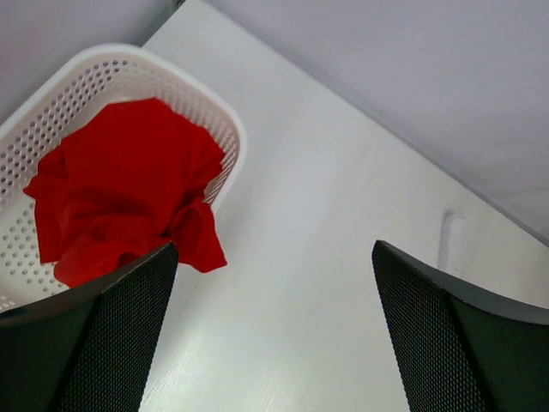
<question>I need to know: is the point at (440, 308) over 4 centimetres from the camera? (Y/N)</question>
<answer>Y</answer>
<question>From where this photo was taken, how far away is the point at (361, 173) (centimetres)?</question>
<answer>58.0 centimetres</answer>
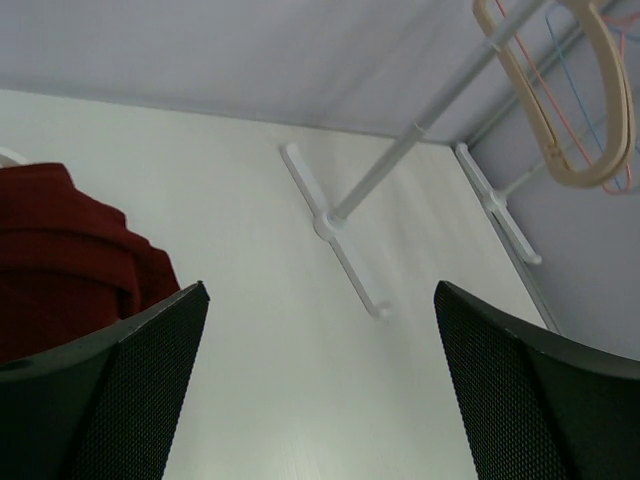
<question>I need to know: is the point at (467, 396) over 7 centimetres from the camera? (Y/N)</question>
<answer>Y</answer>
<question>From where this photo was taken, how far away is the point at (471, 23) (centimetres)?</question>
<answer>74.4 centimetres</answer>
